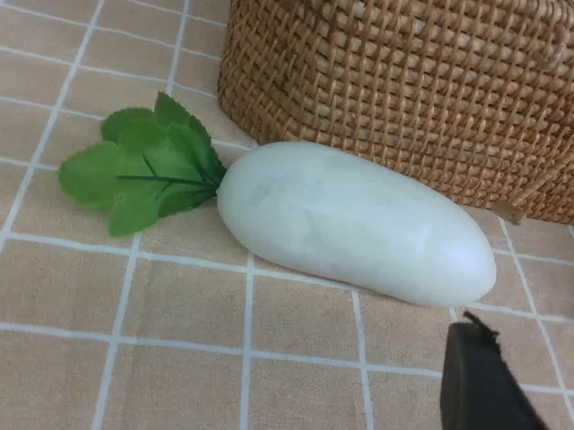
Operator: Looking at this photo, would you say the point at (542, 264) is nearer to the camera than the point at (183, 381)?
Robot: no
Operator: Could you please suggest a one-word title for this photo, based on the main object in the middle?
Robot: Radish
Operator: Compute the depth of the point at (267, 18) in camera coordinates.
Robot: 0.275 m
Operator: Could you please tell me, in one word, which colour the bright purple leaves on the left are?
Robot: Green
Operator: What depth does the camera see the radish located at (353, 223) at?
Robot: 0.222 m
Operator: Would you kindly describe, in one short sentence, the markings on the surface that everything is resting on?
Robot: It has a grid of white lines over a tan background.
